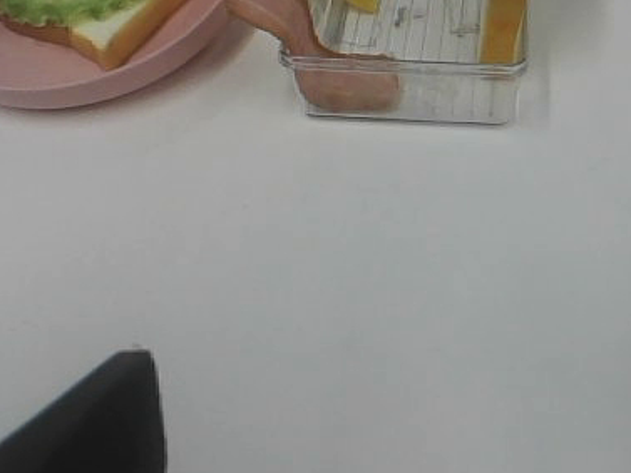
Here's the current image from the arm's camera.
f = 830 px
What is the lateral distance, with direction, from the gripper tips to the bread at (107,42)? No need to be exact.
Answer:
left: 16 centimeters
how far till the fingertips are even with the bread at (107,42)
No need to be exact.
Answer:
39 centimeters
